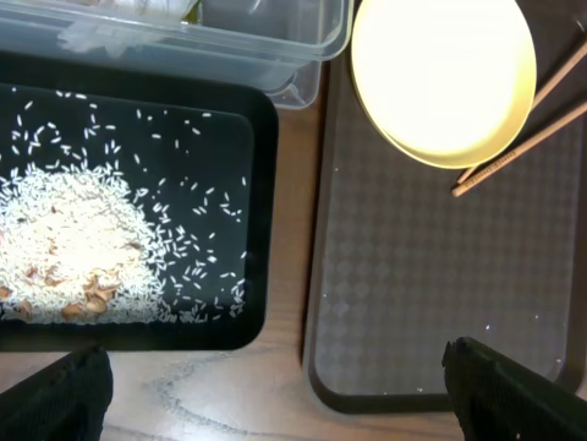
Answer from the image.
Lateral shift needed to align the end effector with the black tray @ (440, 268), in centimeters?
15.3 to the right

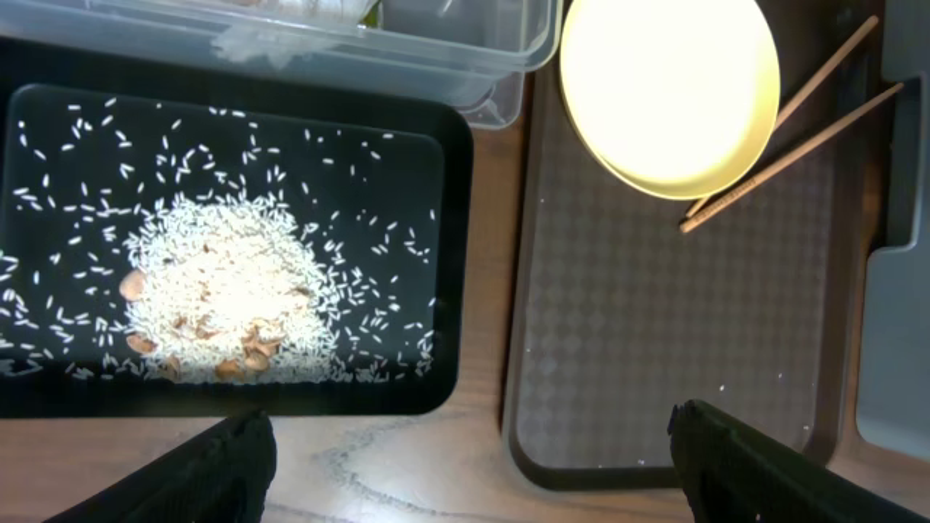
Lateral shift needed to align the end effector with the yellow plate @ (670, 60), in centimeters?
15.6 to the right

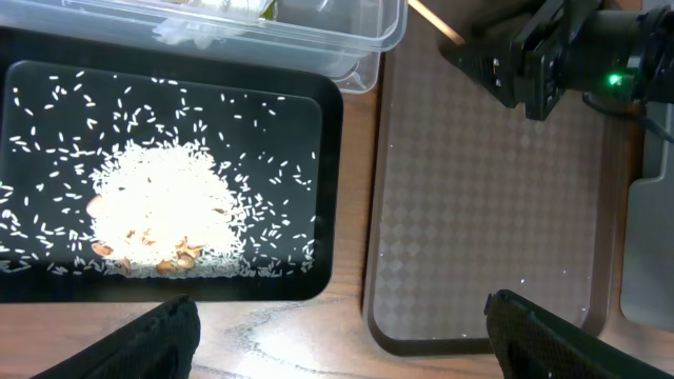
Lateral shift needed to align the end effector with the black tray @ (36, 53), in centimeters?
23.0 to the left

